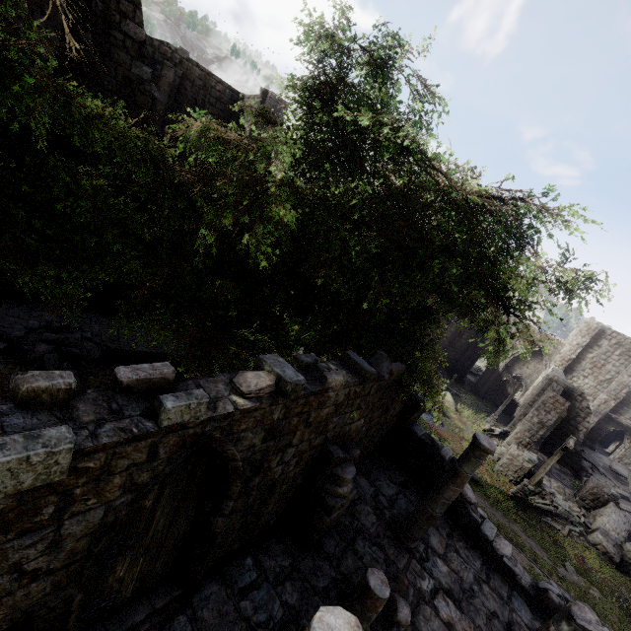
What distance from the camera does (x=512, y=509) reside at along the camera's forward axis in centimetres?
1697

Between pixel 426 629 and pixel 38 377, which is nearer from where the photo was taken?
pixel 38 377

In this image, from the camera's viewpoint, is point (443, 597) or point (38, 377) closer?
point (38, 377)

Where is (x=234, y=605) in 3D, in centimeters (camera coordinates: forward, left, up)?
(606, 156, -558)

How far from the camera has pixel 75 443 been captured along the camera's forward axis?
271cm

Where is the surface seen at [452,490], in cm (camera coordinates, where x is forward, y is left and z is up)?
(848, -367, -470)

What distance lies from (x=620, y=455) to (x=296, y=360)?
41.9 m

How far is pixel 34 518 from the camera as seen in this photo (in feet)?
8.94

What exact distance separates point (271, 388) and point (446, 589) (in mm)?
8546

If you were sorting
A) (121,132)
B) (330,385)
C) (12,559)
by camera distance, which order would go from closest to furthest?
(12,559) → (330,385) → (121,132)

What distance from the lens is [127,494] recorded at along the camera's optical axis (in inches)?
134

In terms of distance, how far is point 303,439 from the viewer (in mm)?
6105

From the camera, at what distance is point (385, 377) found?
7.51 metres

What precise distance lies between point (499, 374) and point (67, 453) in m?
42.2

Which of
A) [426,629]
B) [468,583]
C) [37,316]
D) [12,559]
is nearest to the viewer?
[12,559]

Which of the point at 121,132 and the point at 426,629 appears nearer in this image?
the point at 121,132

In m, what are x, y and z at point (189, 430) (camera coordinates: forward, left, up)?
(3.60, 1.43, -1.31)

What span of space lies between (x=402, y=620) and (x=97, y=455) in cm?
805

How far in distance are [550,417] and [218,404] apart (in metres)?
26.2

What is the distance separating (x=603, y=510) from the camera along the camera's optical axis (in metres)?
19.4

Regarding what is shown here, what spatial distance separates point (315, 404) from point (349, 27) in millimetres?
6525

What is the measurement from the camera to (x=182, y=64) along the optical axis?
19266 millimetres

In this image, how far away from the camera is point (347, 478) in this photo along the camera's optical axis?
293 inches
